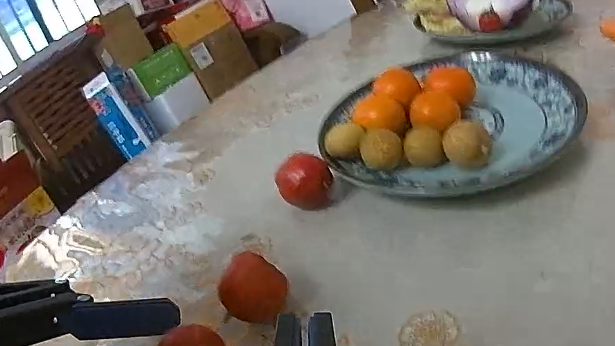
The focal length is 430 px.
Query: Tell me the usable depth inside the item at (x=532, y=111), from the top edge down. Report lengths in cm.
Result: 1.3 centimeters
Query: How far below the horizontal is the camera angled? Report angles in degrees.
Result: 30°
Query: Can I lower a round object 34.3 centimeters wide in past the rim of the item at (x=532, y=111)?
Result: No
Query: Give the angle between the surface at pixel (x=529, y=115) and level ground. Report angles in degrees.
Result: 4°
